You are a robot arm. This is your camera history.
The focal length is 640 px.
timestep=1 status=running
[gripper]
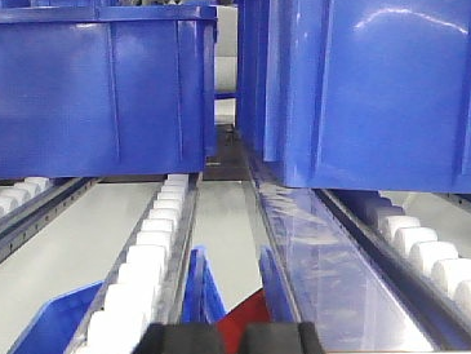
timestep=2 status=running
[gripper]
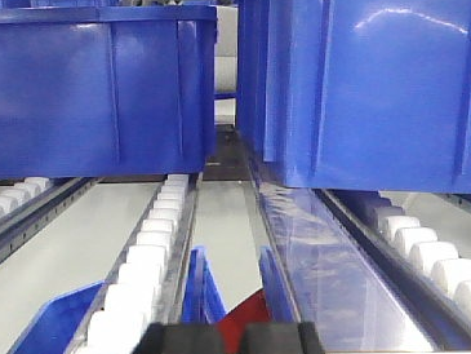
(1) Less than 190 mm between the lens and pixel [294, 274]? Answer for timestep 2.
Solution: Nope.
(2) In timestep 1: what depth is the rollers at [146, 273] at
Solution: Estimated at 339 mm.
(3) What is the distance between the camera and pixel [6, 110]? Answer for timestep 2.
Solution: About 632 mm.
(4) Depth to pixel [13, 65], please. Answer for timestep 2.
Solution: The depth is 622 mm.
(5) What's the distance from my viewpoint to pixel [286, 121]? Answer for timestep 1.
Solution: It's about 447 mm away.
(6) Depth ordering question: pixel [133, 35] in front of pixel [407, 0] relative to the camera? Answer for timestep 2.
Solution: Nope.
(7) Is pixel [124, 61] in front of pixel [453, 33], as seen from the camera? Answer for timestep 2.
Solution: Nope.
